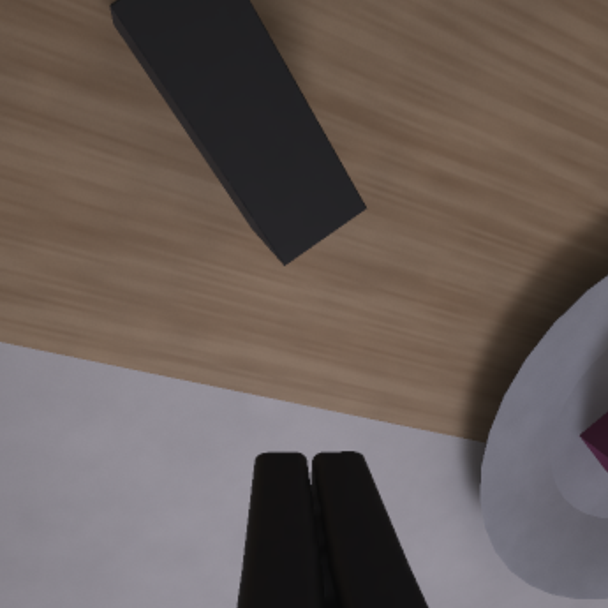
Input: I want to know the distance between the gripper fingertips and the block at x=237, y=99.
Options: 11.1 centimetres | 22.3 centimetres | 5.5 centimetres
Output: 11.1 centimetres
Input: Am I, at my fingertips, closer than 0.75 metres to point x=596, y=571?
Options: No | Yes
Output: Yes
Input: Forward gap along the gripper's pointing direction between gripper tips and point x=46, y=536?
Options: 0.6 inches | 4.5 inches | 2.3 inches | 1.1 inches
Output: 4.5 inches
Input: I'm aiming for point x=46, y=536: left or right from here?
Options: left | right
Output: left
